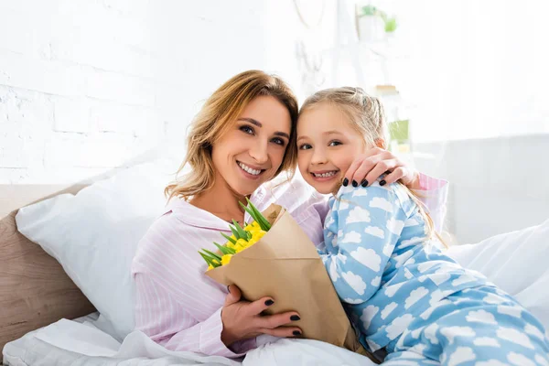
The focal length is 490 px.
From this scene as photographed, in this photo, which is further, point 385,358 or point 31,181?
point 31,181

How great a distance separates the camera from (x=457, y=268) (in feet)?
3.34

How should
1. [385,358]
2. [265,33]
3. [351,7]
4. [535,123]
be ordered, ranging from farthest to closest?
[351,7] → [265,33] → [535,123] → [385,358]

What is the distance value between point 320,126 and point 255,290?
49cm

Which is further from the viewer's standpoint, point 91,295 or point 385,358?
point 91,295

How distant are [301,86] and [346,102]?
1559 millimetres

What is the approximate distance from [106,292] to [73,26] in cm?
83

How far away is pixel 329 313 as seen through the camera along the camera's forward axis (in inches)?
38.3

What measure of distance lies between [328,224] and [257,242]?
32 cm

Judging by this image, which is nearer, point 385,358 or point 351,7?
point 385,358

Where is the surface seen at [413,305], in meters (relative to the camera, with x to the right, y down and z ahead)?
(0.28, 0.25, 0.99)

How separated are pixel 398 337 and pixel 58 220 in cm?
97

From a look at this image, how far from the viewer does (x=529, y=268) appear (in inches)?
43.9

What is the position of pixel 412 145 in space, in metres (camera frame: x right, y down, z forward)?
(0.76, -0.21, 2.71)

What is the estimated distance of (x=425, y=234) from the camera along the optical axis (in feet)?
3.68

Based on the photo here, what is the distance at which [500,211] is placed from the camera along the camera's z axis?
7.57 feet

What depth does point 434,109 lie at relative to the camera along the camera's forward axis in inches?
102

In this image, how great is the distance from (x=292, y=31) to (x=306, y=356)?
217 cm

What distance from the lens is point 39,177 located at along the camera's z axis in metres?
1.44

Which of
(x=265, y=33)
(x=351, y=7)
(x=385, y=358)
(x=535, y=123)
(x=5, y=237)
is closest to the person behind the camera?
(x=385, y=358)

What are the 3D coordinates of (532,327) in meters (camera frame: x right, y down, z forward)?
(0.46, 0.26, 0.88)

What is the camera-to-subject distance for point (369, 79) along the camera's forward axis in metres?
2.94

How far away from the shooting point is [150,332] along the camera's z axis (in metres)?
1.17
